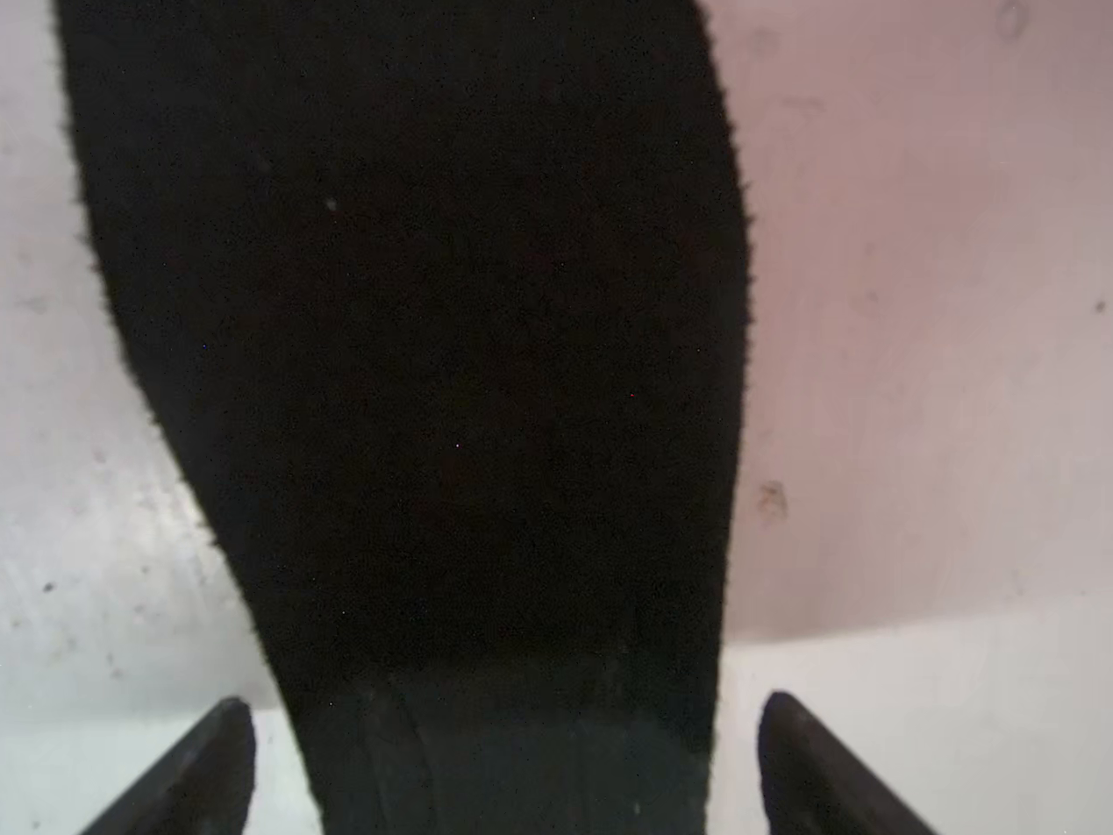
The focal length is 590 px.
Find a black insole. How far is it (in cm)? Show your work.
Position in the image: (408, 275)
Opposite edges: (155, 413), (745, 357)
Apparent size = sqrt((745 - 155)^2 + (413 - 357)^2) = 593 px
Physical size: about 8.6 cm
Depth = focal length * physical size / apparent size = 590 * 8.6 / 593 = 8.6 cm
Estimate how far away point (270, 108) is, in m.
0.071
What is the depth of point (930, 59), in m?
0.079
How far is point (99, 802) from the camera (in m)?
0.108
